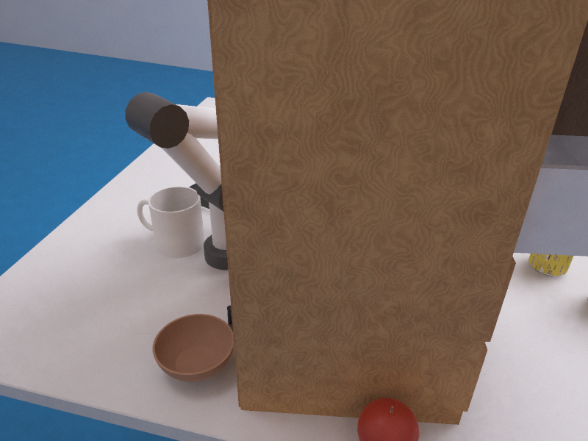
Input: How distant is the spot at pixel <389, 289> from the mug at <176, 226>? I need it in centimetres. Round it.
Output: 47 cm.
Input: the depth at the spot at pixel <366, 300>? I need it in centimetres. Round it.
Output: 53 cm.
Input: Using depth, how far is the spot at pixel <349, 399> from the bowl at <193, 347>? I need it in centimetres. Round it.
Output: 24 cm.
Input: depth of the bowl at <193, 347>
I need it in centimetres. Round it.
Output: 73 cm.
